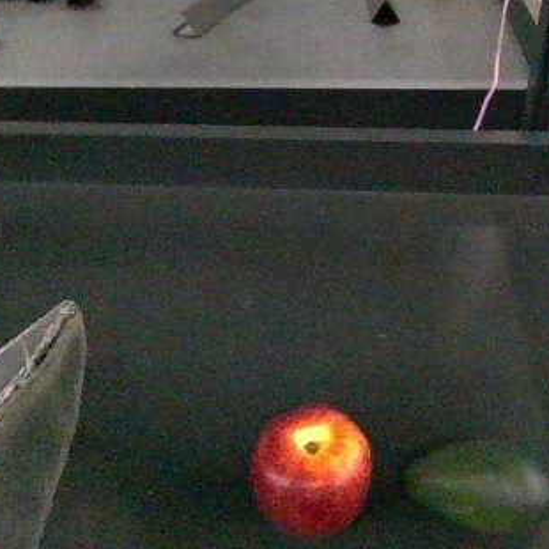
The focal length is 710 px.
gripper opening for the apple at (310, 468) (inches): 3.2
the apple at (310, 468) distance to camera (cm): 44.8
